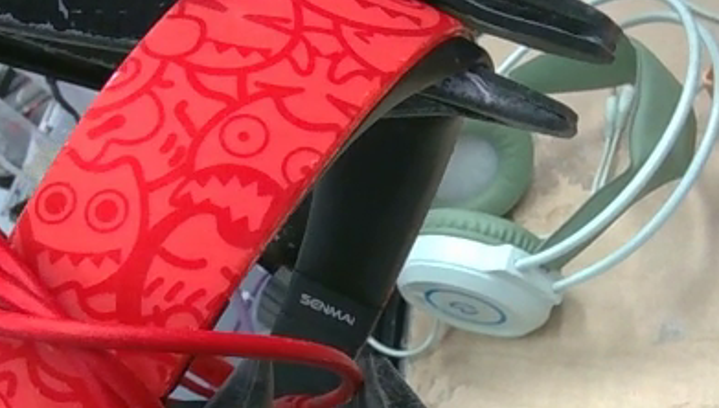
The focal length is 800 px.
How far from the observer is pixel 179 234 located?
99 millimetres

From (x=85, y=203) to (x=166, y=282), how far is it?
0.050ft

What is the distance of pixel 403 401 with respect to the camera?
11.4 centimetres

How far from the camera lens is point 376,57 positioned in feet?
0.388

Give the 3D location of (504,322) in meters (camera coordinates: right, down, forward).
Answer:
(0.088, 0.074, 0.490)

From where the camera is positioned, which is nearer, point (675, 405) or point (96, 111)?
point (96, 111)

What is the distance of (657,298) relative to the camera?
1.550 ft

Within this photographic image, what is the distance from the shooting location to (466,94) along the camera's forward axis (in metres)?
0.148

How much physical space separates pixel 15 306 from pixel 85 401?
15 millimetres

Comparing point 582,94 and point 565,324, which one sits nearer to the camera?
point 565,324

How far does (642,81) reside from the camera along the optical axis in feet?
1.411

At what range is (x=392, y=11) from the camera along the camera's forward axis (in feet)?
0.423

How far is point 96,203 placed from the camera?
0.100 meters

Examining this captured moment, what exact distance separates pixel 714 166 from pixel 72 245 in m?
0.478

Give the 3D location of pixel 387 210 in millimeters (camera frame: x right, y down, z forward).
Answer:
(7, 2, 217)

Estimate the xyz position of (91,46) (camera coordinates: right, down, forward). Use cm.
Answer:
(-4.5, -2.6, 13.6)

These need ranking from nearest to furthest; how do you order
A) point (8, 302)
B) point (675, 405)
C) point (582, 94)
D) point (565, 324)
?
point (8, 302), point (675, 405), point (565, 324), point (582, 94)

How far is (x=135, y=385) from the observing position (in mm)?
93

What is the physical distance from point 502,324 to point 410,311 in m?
0.109

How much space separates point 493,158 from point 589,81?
3.19 inches

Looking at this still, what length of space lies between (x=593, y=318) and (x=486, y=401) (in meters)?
0.083

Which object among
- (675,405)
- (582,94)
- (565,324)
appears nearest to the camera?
(675,405)
